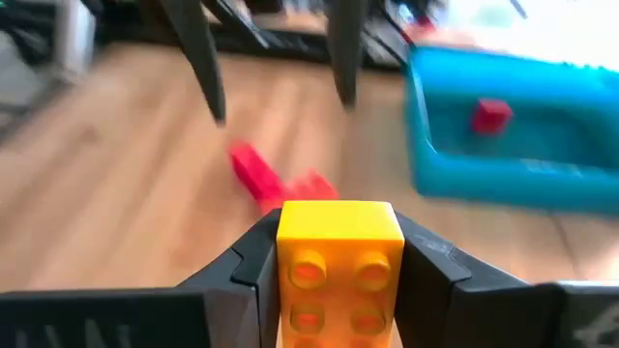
- In terms of distance from the camera, does the spot at (405, 308) exceed the spot at (305, 163)? Write 1 for yes and 0 for no.
- 0
- In terms of distance from the camera, does the spot at (204, 237) exceed the spot at (368, 131)? Write 1 for yes and 0 for no.
- 0
- camera to the spot at (448, 208) distance pls
Roughly is fine.
- ~31 cm
- What depth does the camera see the spot at (49, 216) at? Roughly is fine.
- ~28 cm
- Depth of the spot at (586, 210) from the viewer? Roughly is fine.
- ~30 cm
